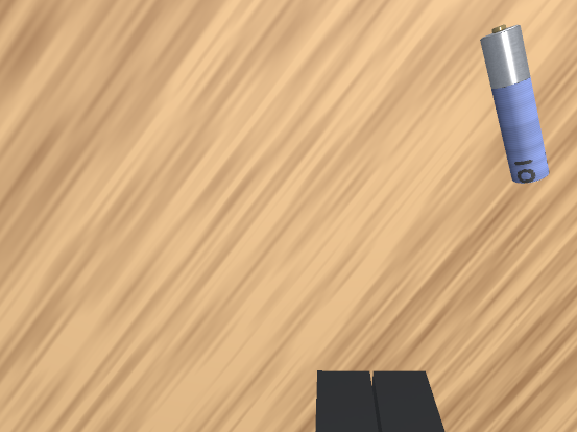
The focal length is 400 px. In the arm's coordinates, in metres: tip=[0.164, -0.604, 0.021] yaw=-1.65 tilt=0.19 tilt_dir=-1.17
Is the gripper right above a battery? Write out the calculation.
Battery: pixel (515, 103)
Going straight down, the gripper lands at: (334, 319)
Gap right in the picture ~ 0.049 m
Gap up in the picture ~ 0.068 m
Picture right, in the arm's axes = (cos(yaw), sin(yaw)) = (cos(-1.65), sin(-1.65)) = (-0.079, -0.997)
Picture up, in the arm's axes = (-sin(yaw), cos(yaw)) = (0.997, -0.079)
Move = gap right * picture right + gap up * picture up = 0.049 * (-0.079, -0.997) + 0.068 * (0.997, -0.079) = (0.064, -0.054) m
New position = tip + move = (0.164, -0.604) + (0.064, -0.054) = (0.228, -0.658) m
Distance to move = sqrt(0.064**2 + (-0.054)**2) = 0.084 m
Lined up (within 0.02 m)? 0.084 >= 0.02, so no
